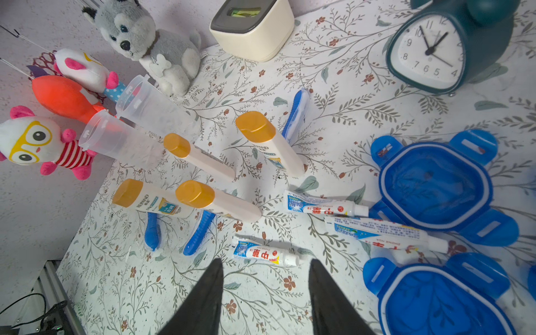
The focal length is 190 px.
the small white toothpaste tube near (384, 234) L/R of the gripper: right
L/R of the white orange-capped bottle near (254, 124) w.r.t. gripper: left
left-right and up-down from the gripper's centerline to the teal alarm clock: 177 millimetres to the right and 108 millimetres up
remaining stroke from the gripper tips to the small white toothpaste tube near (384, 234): 75 millimetres
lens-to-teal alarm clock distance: 178 millimetres
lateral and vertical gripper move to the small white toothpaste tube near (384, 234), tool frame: 116 millimetres to the right and 53 millimetres down
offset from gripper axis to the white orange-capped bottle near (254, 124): 13 millimetres to the left and 39 millimetres up
